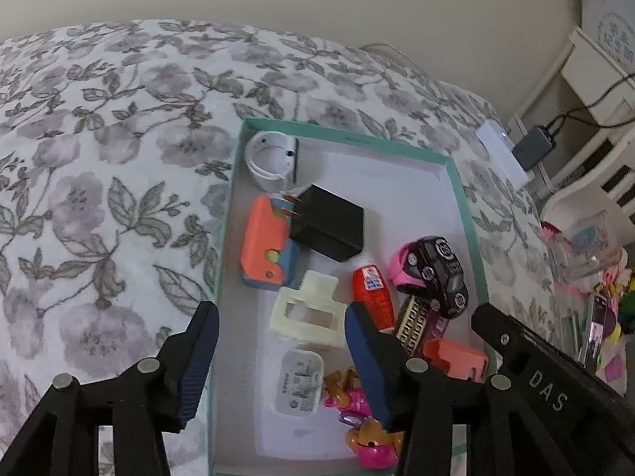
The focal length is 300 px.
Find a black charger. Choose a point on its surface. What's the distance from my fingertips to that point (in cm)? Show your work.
Where the fingertips would meet: pixel (279, 310), depth ≈ 13.1 cm
Black charger: pixel (330, 224), depth ≈ 21.7 cm
Forward = object depth − fingertip depth = 21.7 − 13.1 = 8.6 cm
Right of the fingertips ≈ 3.7 cm
Down from the fingertips ≈ -4.0 cm
Straight-line distance = √(forward² + right² + down²) = √(8.6² + 3.7² + (-4.0)²) = 10.2 cm
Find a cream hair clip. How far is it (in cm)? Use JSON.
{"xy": [308, 316], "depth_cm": 19.6}
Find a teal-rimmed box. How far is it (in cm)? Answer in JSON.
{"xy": [471, 233], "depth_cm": 25.3}
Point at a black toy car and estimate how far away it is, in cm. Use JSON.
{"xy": [437, 275], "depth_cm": 21.2}
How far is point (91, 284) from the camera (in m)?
0.202
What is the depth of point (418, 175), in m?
0.307
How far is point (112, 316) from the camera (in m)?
0.195
